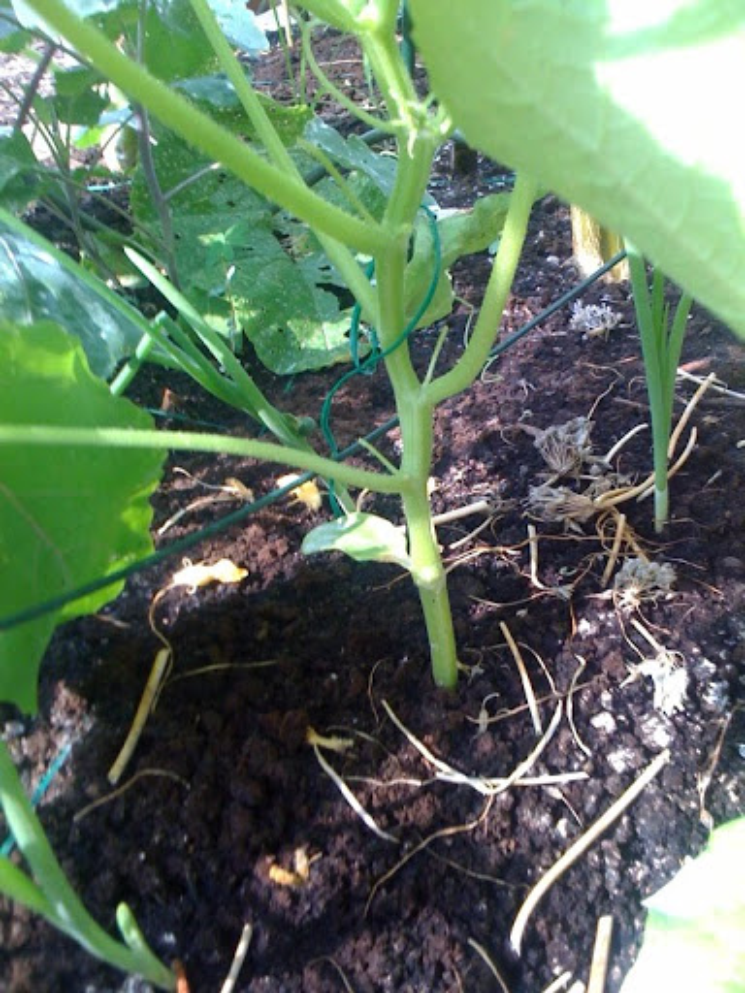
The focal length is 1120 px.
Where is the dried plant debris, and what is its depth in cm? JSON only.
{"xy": [561, 505], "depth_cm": 41.1}
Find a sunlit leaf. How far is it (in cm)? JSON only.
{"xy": [359, 540], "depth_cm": 30.9}
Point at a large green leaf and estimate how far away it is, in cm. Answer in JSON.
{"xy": [245, 266], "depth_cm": 50.5}
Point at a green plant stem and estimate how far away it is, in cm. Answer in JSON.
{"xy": [416, 408], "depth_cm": 31.1}
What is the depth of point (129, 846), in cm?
32.0
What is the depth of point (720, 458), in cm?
42.2
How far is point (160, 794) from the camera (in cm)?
32.9
